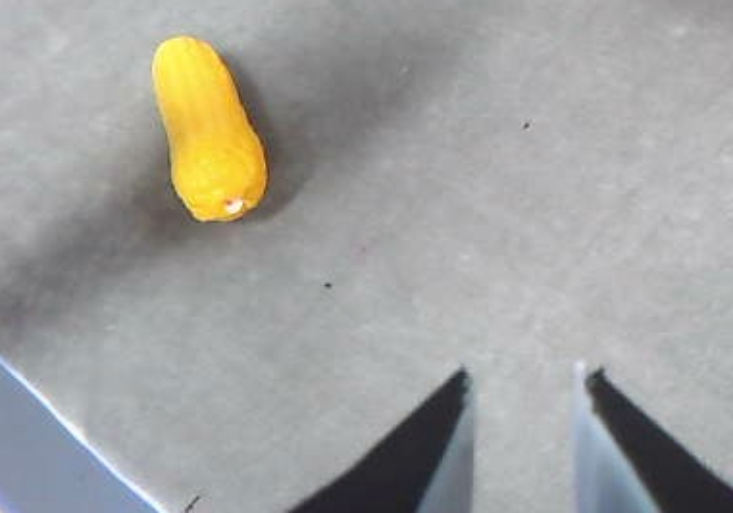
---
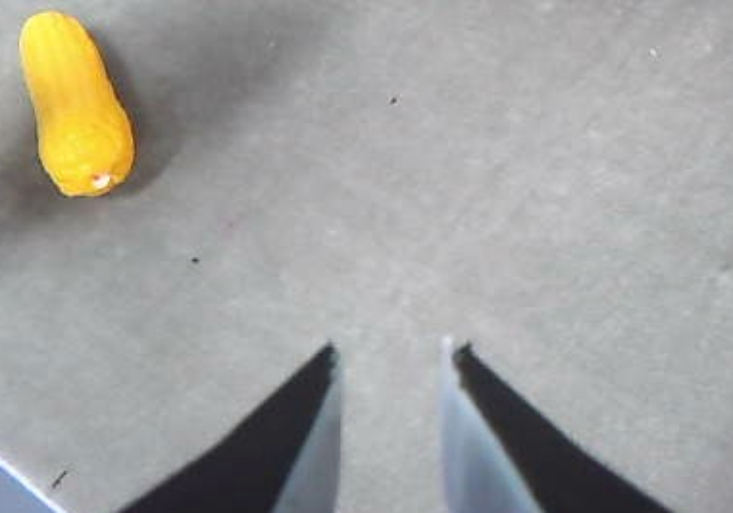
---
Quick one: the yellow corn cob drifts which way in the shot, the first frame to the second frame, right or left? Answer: Left.
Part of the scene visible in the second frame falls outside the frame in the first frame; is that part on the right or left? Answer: Right.
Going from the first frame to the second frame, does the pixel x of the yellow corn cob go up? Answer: No.
